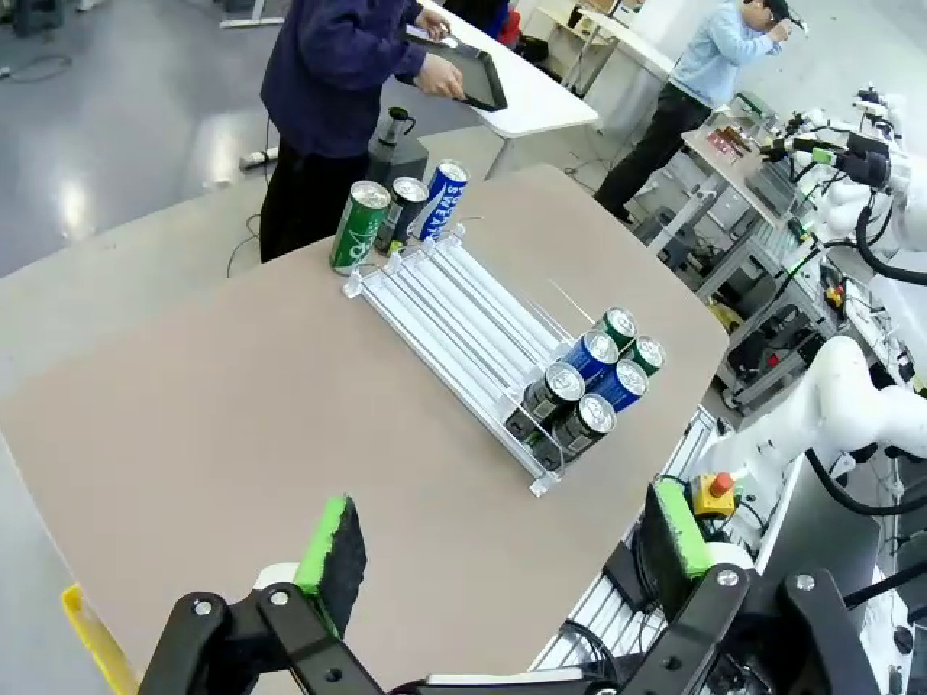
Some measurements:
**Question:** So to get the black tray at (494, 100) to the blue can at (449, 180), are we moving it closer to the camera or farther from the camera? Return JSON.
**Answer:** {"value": "closer"}

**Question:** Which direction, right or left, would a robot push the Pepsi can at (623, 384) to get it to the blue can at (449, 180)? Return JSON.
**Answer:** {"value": "left"}

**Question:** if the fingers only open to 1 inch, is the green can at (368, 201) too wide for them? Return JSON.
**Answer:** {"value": true}

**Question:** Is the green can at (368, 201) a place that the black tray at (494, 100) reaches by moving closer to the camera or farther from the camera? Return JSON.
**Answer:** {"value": "closer"}

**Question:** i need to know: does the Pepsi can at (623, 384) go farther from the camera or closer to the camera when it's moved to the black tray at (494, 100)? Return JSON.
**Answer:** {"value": "farther"}

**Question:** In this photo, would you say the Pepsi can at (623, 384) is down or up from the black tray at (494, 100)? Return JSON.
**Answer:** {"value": "down"}

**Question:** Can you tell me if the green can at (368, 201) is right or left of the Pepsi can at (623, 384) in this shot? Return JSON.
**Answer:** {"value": "left"}

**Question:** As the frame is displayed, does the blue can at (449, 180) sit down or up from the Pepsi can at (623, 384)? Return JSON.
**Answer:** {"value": "up"}

